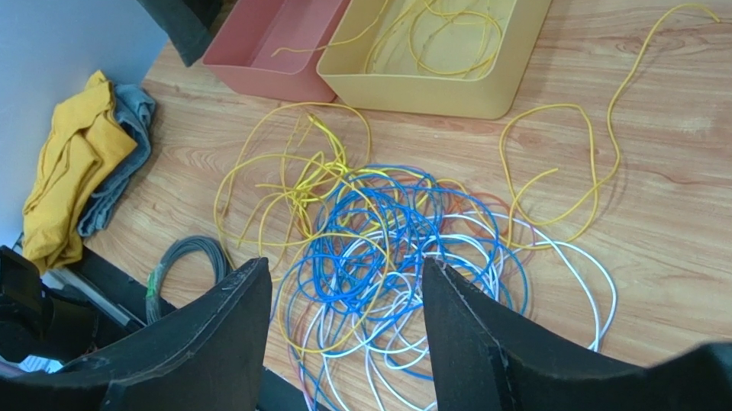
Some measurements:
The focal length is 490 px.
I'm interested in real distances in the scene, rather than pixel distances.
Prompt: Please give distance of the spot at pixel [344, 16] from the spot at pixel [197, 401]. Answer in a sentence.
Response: A string stretched from the spot at pixel [344, 16] to the spot at pixel [197, 401] would measure 474 mm.

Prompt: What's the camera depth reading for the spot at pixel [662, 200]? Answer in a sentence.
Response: The camera is separated from the spot at pixel [662, 200] by 338 mm.

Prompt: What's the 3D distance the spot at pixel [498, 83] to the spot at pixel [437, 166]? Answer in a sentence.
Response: The vector from the spot at pixel [498, 83] to the spot at pixel [437, 166] has a length of 86 mm.

